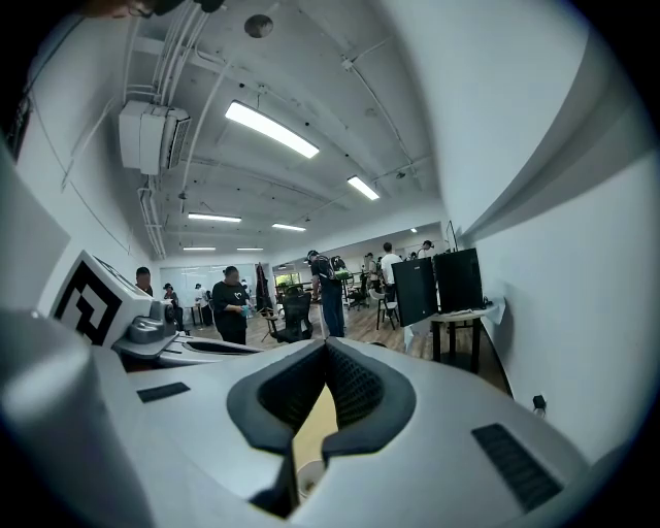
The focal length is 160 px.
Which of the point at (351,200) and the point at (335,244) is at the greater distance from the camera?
point at (335,244)
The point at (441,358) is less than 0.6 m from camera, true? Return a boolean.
false
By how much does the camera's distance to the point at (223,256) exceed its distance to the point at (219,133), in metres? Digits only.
3.72
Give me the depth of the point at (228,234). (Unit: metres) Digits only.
5.57
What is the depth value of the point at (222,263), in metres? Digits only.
5.29
